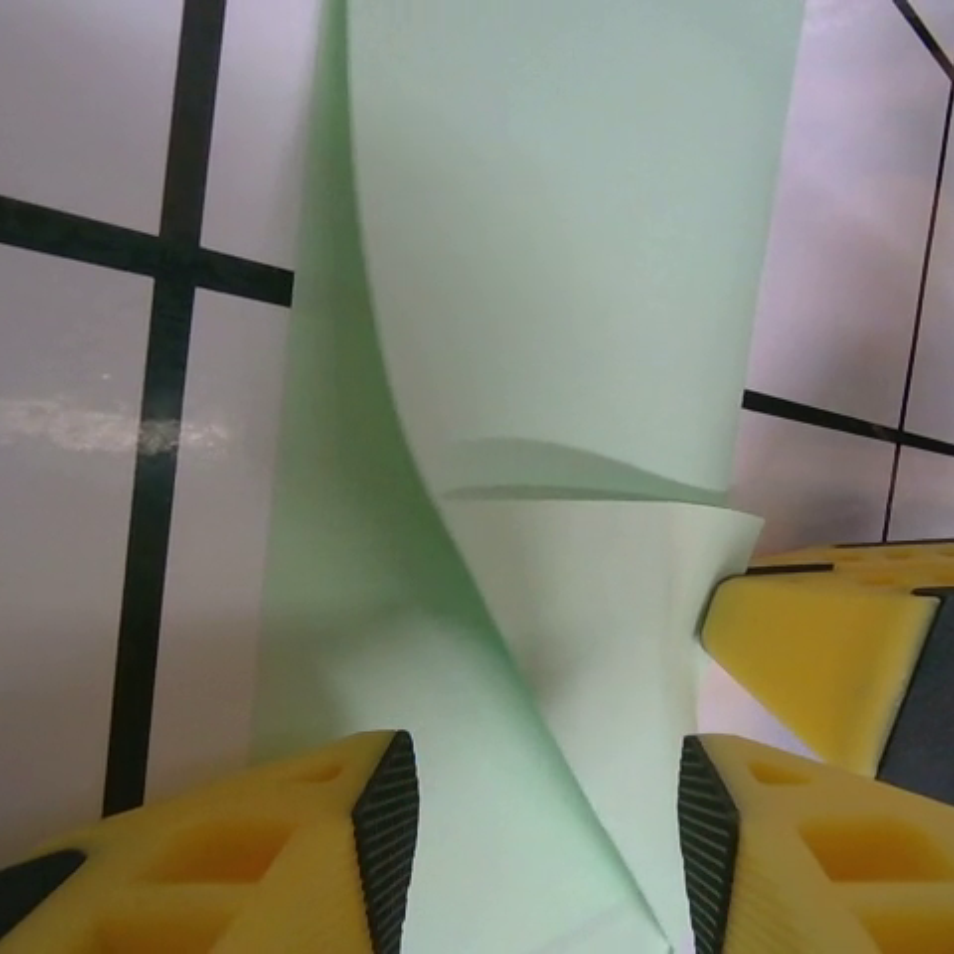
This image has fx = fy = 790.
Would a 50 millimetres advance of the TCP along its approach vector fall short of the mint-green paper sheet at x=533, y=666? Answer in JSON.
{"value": false}
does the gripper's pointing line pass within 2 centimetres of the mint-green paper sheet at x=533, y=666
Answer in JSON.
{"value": true}
